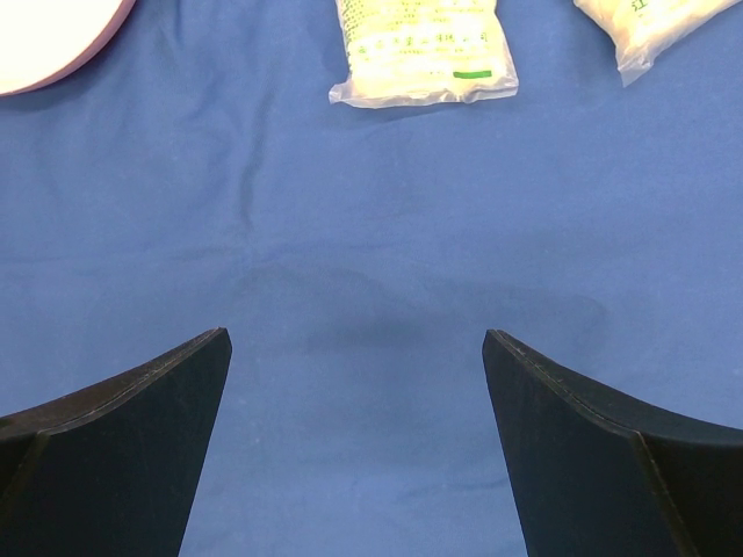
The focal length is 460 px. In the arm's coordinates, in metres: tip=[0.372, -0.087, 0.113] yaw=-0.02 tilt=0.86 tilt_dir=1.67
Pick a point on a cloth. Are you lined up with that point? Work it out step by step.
Cloth: pixel (189, 190)
Going straight down, the gripper lands at: (388, 315)
Error right in the image ≈ -0.110 m
Error up in the image ≈ 0.070 m
Image right, in the arm's axes = (cos(yaw), sin(yaw)) = (cos(-0.02), sin(-0.02)) = (1.000, -0.020)
Image up, in the arm's axes = (-sin(yaw), cos(yaw)) = (0.020, 1.000)
Move = error right × image right + error up × image up = -0.110 × (1.000, -0.020) + 0.070 × (0.020, 1.000) = (-0.109, 0.072) m
Goal = tip + move = (0.372, -0.087) + (-0.109, 0.072) = (0.263, -0.015) m
Length of the move = √((-0.109)² + 0.072²) = 0.131 m
Lined up (within 0.02 m)? 0.131 ≥ 0.02, so no
